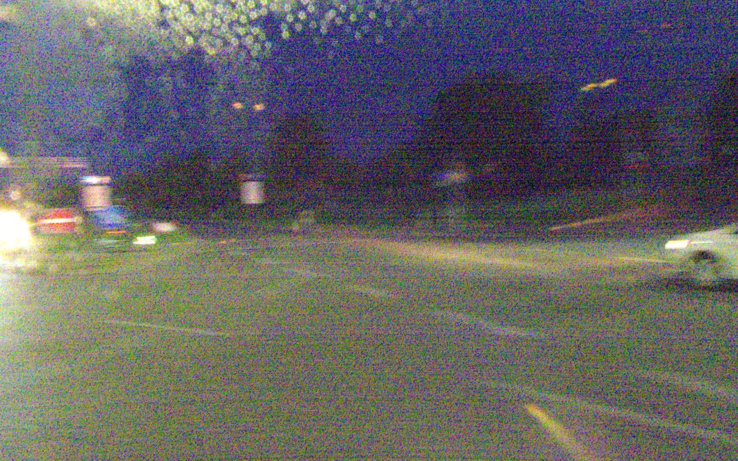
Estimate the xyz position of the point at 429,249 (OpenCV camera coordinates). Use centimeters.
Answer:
(197, 60, 1680)

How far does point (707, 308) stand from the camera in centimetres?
702

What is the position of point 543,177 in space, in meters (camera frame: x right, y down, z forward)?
(12.95, -3.75, 38.05)

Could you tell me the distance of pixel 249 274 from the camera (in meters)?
11.6

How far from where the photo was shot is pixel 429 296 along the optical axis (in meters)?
8.31

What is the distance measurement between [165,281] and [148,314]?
353cm

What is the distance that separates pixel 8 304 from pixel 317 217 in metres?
32.2

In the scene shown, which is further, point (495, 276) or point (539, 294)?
point (495, 276)

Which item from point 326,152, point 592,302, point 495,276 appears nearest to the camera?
point 592,302

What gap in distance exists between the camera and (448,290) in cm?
892

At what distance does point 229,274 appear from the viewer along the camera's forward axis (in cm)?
1153

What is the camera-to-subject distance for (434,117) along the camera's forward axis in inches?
1630

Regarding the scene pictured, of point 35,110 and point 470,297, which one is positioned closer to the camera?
point 470,297

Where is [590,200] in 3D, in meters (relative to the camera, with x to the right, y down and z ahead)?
(12.64, -1.64, 29.34)

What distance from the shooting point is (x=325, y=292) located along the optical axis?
8832 mm

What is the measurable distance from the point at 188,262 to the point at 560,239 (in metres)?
13.8

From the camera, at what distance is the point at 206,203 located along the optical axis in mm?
78923

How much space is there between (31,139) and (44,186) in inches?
52.1

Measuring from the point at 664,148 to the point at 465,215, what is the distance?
10703 millimetres

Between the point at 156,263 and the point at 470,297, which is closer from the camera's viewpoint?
the point at 470,297

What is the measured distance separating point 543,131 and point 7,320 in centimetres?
4038

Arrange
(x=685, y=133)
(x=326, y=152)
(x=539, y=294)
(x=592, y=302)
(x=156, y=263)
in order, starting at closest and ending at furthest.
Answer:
1. (x=592, y=302)
2. (x=539, y=294)
3. (x=156, y=263)
4. (x=685, y=133)
5. (x=326, y=152)

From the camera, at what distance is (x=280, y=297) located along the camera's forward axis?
27.9 feet
